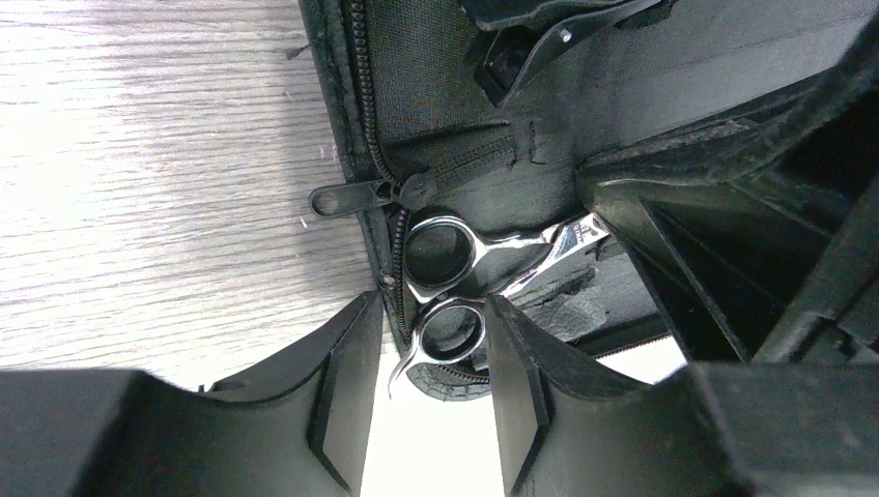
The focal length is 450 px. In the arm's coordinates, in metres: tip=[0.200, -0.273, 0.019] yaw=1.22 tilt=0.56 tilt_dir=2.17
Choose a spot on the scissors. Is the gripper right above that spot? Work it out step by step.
Scissors: at (575, 233)
Where the gripper would land: (429, 304)
Offset right in the picture ≈ 0.053 m
Offset up in the picture ≈ 0.019 m
Picture right, in the arm's axes = (cos(yaw), sin(yaw)) = (cos(1.22), sin(1.22)) = (0.344, 0.939)
Picture up, in the arm's axes = (-sin(yaw), cos(yaw)) = (-0.939, 0.344)
Move = offset right * picture right + offset up * picture up = 0.053 * (0.344, 0.939) + 0.019 * (-0.939, 0.344) = (0.000, 0.056) m
Goal = tip + move = (0.200, -0.273) + (0.000, 0.056) = (0.200, -0.217) m
Distance to move = sqrt(0.000^2 + 0.056^2) = 0.056 m
Lined up (within 0.02 m)? 0.056 >= 0.02, so no
